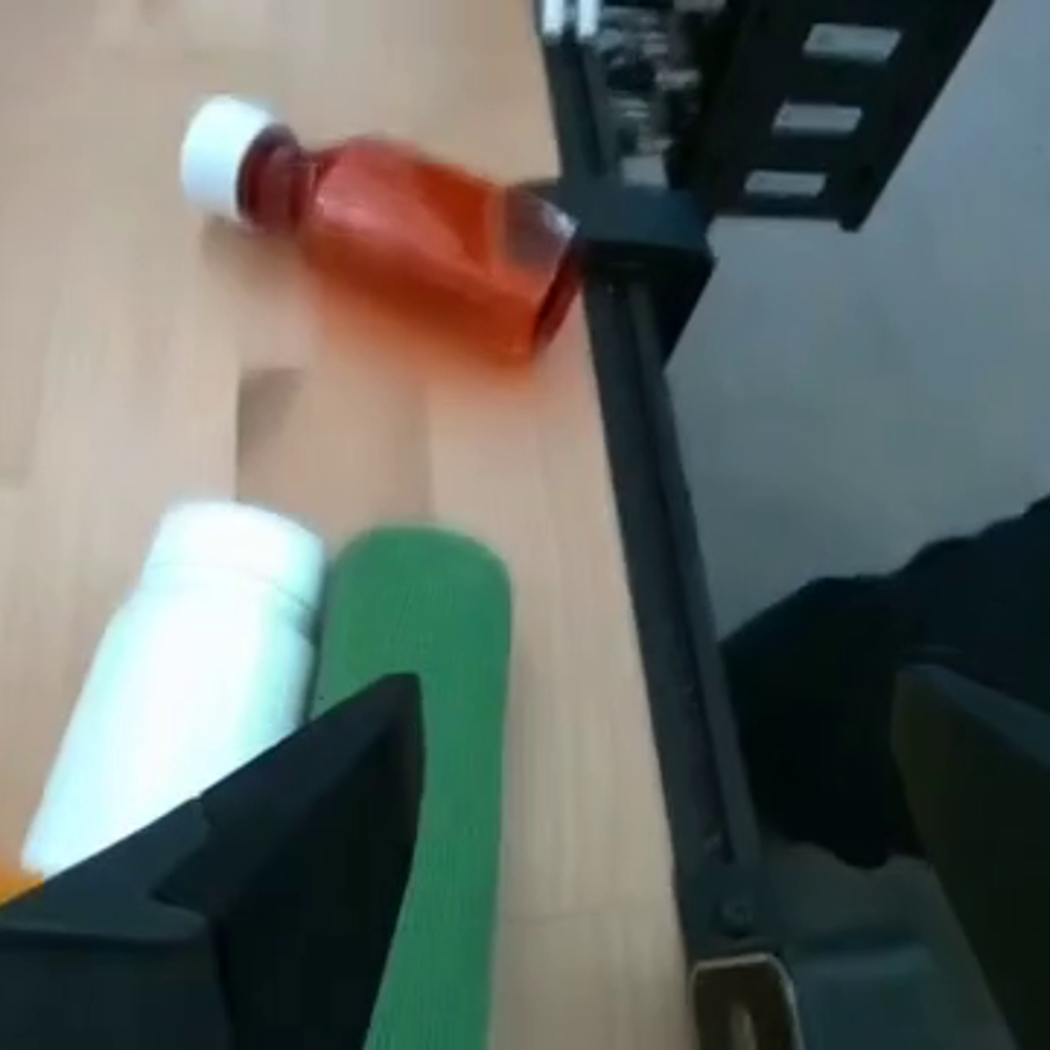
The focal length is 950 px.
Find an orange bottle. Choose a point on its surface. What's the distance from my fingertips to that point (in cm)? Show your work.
Where the fingertips would meet: pixel (653, 701), depth ≈ 11.0 cm
Orange bottle: pixel (444, 237), depth ≈ 23.8 cm
Ahead = object depth − fingertip depth = 23.8 − 11.0 = 12.8 cm
Right of the fingertips ≈ -4.1 cm
Down from the fingertips ≈ -9.4 cm
Total distance = √(ahead² + right² + down²) = √(12.8² + (-4.1)² + (-9.4)²) = 16.4 cm
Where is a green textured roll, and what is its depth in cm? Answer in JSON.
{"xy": [418, 593], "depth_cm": 18.2}
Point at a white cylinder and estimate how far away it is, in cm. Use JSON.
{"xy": [191, 701], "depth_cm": 16.5}
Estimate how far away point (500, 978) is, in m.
0.181
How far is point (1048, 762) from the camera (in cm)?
7.9
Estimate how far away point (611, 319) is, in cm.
26.2
